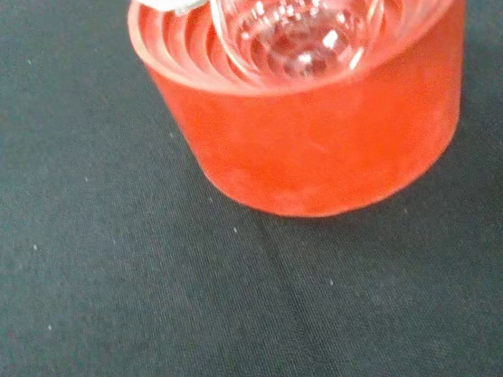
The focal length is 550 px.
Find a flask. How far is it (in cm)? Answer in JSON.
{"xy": [298, 32], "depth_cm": 15.7}
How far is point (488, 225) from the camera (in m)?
0.15
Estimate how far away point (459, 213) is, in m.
0.16
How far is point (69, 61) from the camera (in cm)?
23.9
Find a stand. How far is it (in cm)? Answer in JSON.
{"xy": [312, 130], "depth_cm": 13.6}
